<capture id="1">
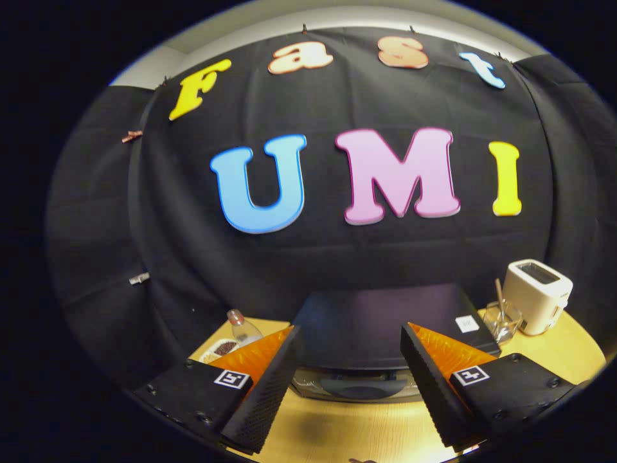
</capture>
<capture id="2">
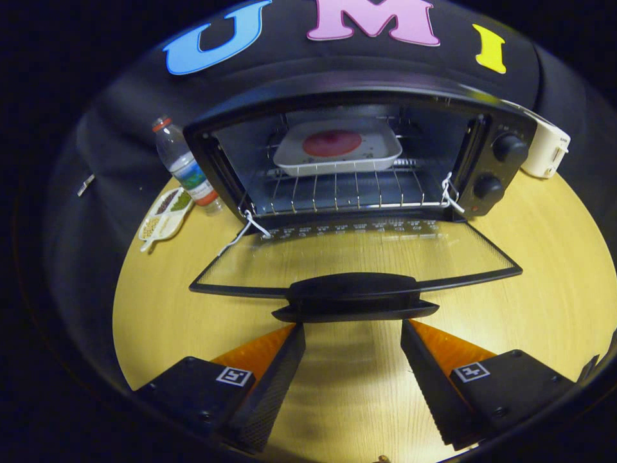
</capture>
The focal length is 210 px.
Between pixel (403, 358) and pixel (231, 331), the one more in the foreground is pixel (403, 358).
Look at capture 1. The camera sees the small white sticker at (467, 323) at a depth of 22.7 centimeters.
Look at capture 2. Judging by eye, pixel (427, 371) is 6.7 centimeters from the camera.
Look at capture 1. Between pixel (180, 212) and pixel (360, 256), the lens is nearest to pixel (360, 256).
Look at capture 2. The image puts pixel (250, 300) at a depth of 22.4 centimeters.
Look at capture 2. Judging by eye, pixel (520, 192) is 23.7 centimeters from the camera.
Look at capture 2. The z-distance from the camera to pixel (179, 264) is 28.7 centimeters.
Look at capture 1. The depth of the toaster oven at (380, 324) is 30.5 centimeters.
